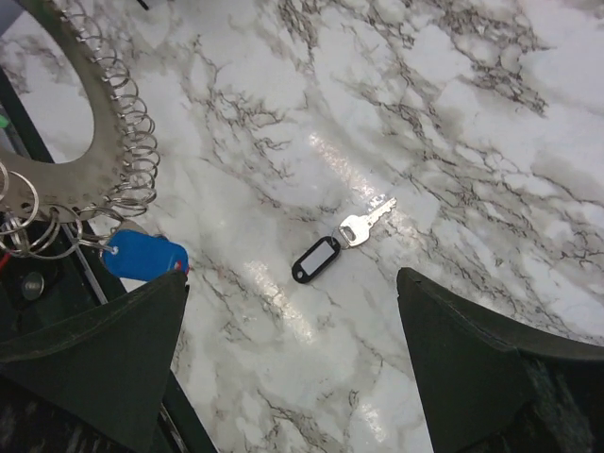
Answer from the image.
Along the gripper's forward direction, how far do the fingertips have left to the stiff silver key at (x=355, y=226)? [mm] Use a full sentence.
The stiff silver key at (x=355, y=226) lies ahead of the gripper tips, along the gripper axis, by 118 mm.
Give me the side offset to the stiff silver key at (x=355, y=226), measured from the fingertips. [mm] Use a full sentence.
The lateral offset of the stiff silver key at (x=355, y=226) from the gripper fingertips is 49 mm to the right.
